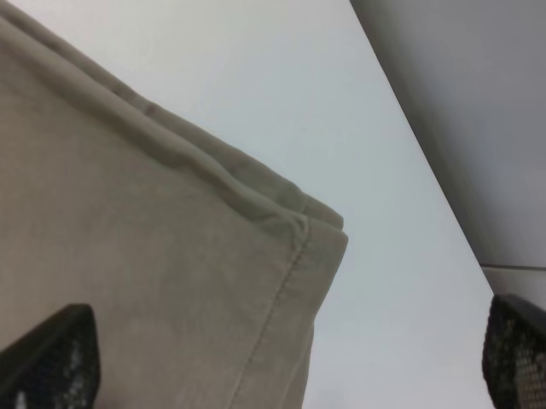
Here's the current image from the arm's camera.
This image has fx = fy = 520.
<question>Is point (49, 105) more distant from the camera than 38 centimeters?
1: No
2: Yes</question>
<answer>1</answer>
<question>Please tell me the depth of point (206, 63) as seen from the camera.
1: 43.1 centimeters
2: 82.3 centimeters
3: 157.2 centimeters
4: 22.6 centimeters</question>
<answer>4</answer>
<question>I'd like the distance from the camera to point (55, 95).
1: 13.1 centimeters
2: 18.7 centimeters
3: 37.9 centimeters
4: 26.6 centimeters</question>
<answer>2</answer>
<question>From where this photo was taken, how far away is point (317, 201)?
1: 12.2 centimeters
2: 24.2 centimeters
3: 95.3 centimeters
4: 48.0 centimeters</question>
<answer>2</answer>
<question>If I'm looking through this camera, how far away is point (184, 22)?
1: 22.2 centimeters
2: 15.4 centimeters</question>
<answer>1</answer>
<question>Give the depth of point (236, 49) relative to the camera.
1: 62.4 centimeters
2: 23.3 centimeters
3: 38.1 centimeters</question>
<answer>2</answer>
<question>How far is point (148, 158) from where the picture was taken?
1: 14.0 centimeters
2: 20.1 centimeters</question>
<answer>2</answer>
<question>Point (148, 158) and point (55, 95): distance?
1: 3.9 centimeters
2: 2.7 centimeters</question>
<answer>1</answer>
